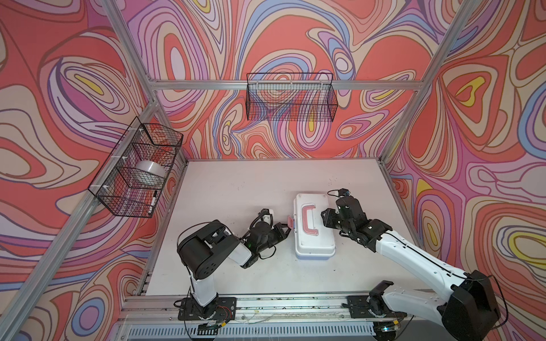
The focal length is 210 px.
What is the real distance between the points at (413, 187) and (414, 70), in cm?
52.9
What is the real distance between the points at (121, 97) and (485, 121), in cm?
124.9
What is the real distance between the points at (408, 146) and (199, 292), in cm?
112.5
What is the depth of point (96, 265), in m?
0.653
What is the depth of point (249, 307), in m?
0.760
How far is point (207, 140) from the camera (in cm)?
117.8
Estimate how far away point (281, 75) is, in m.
0.922
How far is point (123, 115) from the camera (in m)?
0.785
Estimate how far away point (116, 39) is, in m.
0.756
